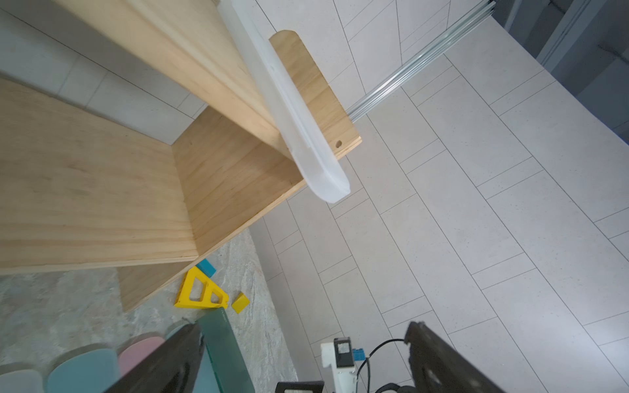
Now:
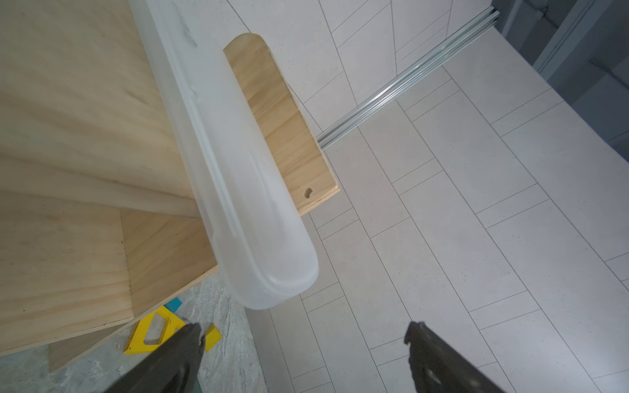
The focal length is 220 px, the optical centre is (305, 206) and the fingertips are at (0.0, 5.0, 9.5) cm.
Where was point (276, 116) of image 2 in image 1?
[311, 91]
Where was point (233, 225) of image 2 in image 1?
[306, 140]
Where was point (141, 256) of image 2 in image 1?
[202, 209]
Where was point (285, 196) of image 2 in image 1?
[325, 142]
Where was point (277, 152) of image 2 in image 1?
[313, 117]
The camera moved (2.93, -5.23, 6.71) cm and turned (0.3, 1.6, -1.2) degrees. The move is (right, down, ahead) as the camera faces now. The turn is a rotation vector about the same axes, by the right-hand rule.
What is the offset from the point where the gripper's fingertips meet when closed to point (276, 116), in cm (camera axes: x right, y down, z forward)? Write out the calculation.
Match in image 1: (311, 91)
Lens distortion: small
With the camera's turn undone = (311, 91) rotated by (-0.3, -1.6, 1.2) degrees = (307, 93)
Shift in x = 307 - 276 = 31 px
Pixels from centre = 307 - 305 = 2 px
Depth = (focal length * move right - pixels from centre * move ahead) / shift = (220 * 2.93 - 2 * 6.71) / 31 = (644.6 - 13.42) / 31 = 631.18 / 31 = 20.4 cm
Right of the camera: about -2.7 cm
Down from the camera: about -7.8 cm
From the fingertips = (right, down, depth) - fingertips = (-2.7, -7.8, 20.4) - (0.0, 5.0, 9.5) = (-2.7, -12.8, 10.9) cm
Would the fingertips close on that exact spot? no
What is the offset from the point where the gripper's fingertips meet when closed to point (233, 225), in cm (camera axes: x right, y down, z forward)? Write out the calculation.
Match in image 1: (306, 140)
Lens distortion: small, but non-square pixels can throw off triangulation
Estimated depth: about 9.9 cm
Right of the camera = (x - centre x) * depth / focal length = (233 - 305) * 9.9 / 220 = -3.2 cm
Down from the camera = (y - centre y) * depth / focal length = (225 - 206) * 9.9 / 220 = 0.9 cm
From the fingertips = (right, down, depth) - fingertips = (-3.2, 0.9, 9.9) - (0.0, 5.0, 9.5) = (-3.2, -4.1, 0.4) cm
Would the fingertips close on that exact spot? no
